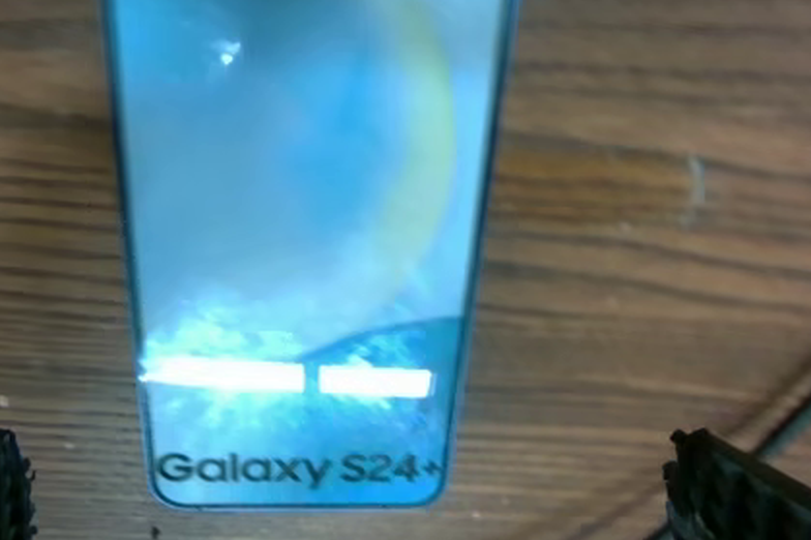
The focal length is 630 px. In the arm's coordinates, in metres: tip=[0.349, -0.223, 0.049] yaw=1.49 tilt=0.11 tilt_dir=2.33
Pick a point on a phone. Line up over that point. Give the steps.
Phone: at (308, 12)
Going straight down, the gripper lands at: (315, 321)
Error right in the picture: about -0.001 m
Error up in the picture: about 0.064 m
Picture right, in the arm's axes = (cos(yaw), sin(yaw)) = (cos(1.49), sin(1.49)) = (0.081, 0.997)
Picture up, in the arm's axes = (-sin(yaw), cos(yaw)) = (-0.997, 0.081)
Move = error right * picture right + error up * picture up = -0.001 * (0.081, 0.997) + 0.064 * (-0.997, 0.081) = (-0.064, 0.004) m
Goal = tip + move = (0.349, -0.223) + (-0.064, 0.004) = (0.285, -0.219) m
Length of the move = sqrt((-0.064)^2 + 0.004^2) = 0.064 m
Already lined up (within 0.02 m)? 0.064 >= 0.02, so no
